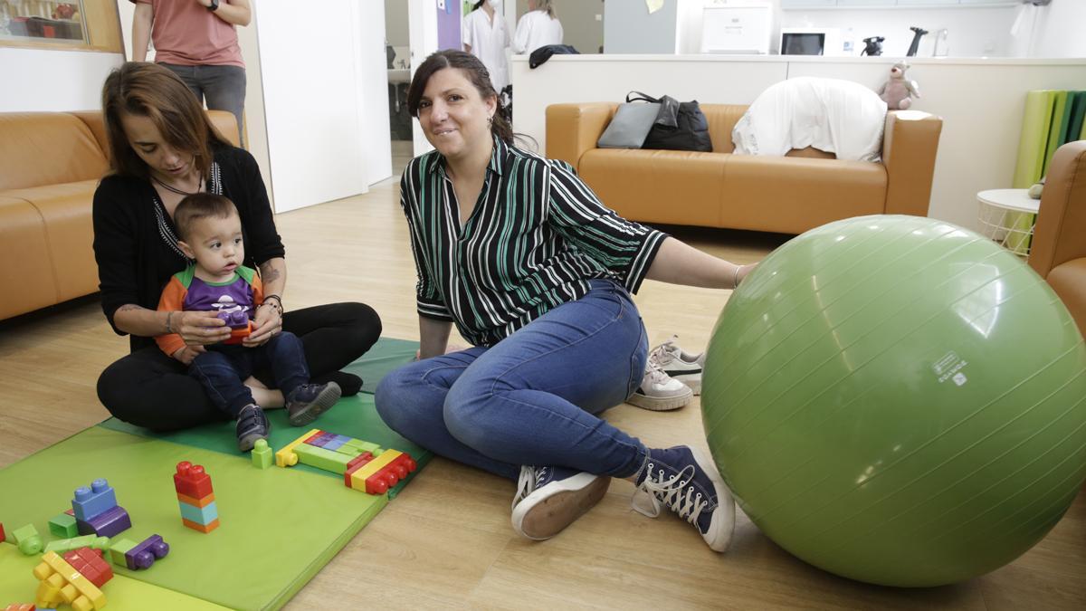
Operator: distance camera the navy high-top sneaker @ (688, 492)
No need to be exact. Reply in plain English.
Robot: Depth: 1.8 m.
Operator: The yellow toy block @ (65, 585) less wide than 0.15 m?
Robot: yes
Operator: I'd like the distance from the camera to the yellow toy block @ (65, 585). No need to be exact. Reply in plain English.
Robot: 1.6 m.
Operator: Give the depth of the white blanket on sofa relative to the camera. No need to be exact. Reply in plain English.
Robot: It's 4.3 m away.
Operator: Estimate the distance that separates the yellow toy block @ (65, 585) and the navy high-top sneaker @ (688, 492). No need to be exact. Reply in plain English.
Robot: approx 1.1 m
